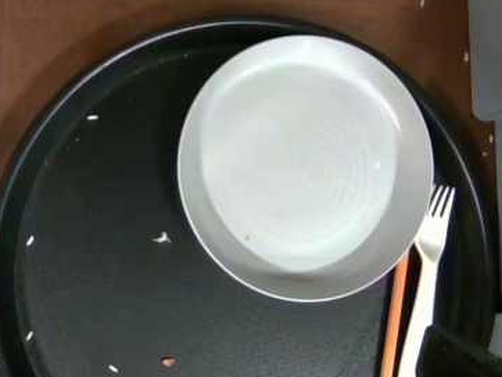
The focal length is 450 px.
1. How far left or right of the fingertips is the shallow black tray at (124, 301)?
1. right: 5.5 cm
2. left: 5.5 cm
2. left: 5.5 cm
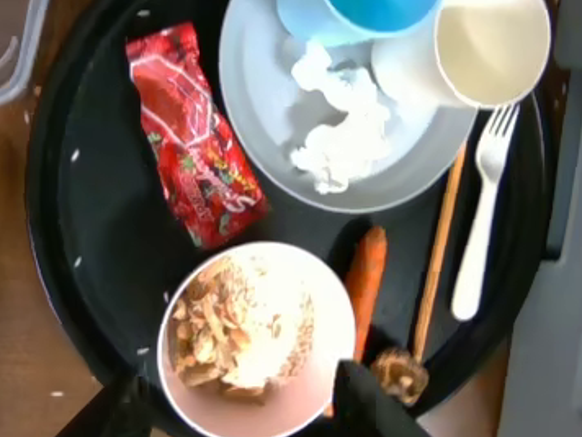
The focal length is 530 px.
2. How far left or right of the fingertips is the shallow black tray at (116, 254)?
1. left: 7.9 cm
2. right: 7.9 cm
1. left: 7.9 cm
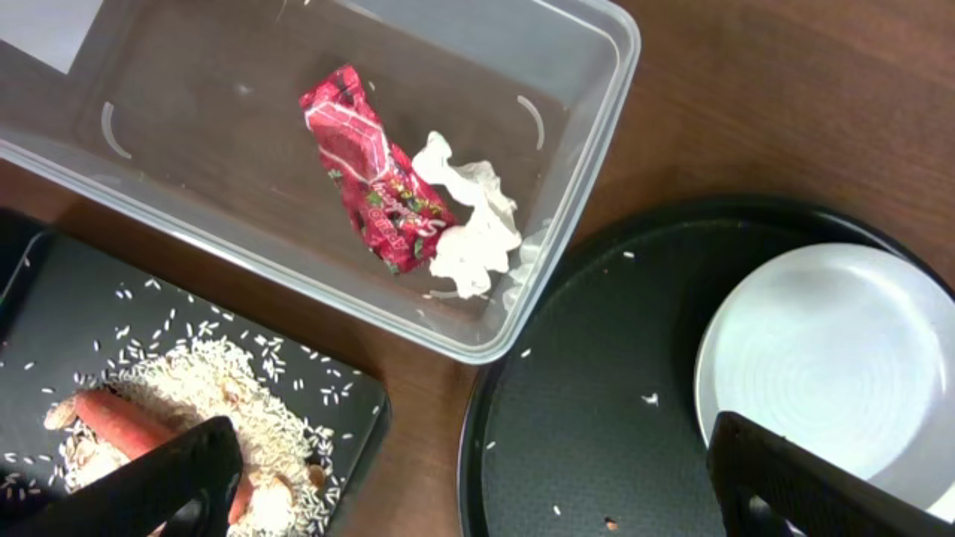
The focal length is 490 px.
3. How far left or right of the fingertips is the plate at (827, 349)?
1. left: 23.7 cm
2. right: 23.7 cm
2. right: 23.7 cm
